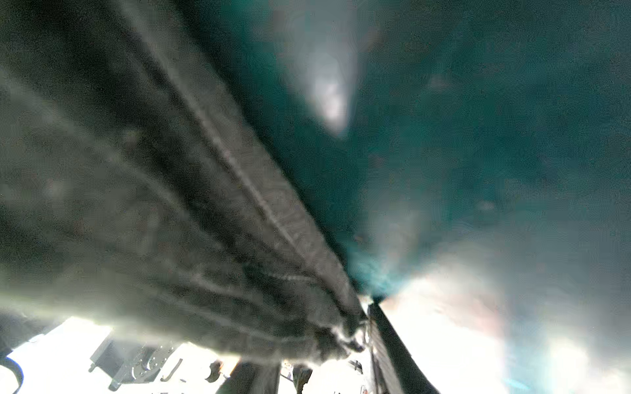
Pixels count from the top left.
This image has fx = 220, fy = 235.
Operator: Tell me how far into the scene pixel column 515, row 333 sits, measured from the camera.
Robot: 6.5 cm
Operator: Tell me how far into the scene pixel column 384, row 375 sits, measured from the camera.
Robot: 6.7 cm
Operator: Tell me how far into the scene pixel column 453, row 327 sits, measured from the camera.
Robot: 8.6 cm
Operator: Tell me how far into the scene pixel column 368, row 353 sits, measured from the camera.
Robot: 7.8 cm
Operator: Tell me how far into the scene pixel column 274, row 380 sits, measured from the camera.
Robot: 6.9 cm
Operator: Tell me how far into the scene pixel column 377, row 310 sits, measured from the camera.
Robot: 8.5 cm
